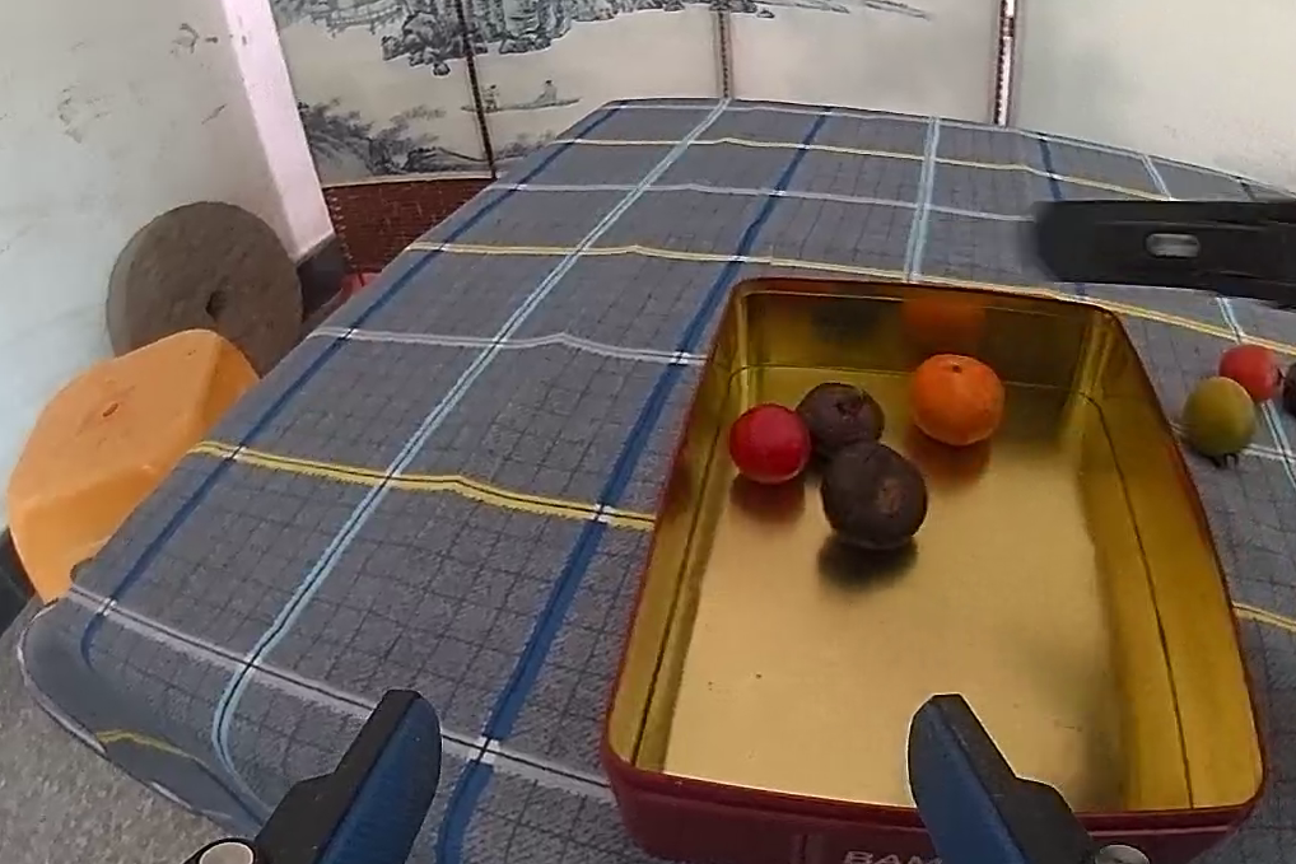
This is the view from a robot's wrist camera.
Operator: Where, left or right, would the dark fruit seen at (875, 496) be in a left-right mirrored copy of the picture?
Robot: left
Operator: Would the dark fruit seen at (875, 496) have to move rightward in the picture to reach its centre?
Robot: no
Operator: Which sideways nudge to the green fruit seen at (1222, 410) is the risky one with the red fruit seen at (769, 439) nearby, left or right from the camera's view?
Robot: left
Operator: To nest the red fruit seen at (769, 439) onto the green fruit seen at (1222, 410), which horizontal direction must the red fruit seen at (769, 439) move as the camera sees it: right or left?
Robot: right
